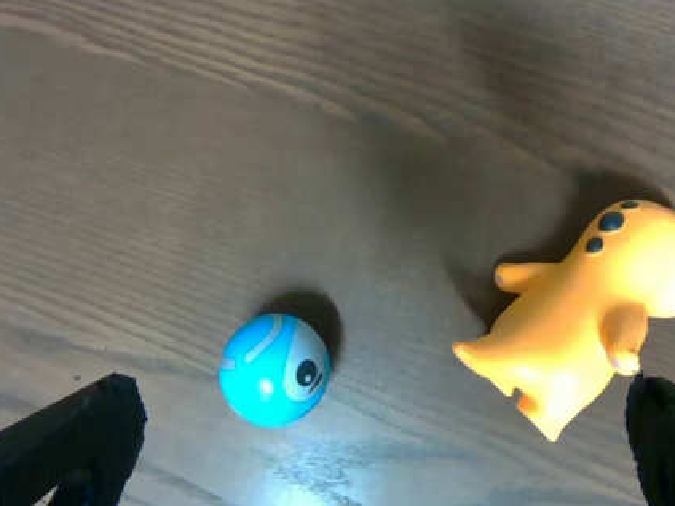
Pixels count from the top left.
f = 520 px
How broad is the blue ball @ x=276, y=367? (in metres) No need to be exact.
Best guess: 0.06 m.
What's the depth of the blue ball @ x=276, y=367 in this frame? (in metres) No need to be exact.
It's roughly 0.26 m from the lens.
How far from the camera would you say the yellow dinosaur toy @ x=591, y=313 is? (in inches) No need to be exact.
The yellow dinosaur toy @ x=591, y=313 sits about 10 in away.
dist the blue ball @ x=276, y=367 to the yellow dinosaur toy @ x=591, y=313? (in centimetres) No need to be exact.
Roughly 16 cm.
